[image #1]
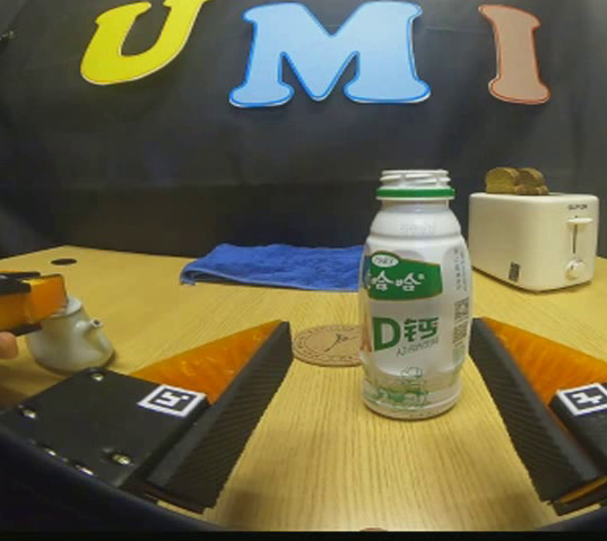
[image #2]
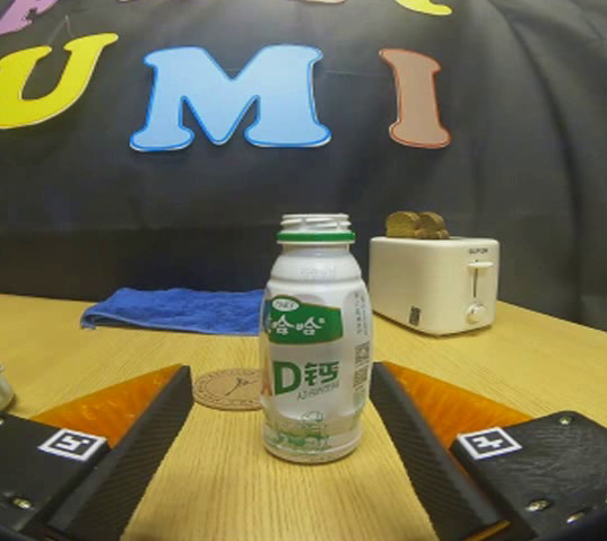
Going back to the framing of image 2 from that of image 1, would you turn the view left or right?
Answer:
Right
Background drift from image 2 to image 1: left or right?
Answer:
Right
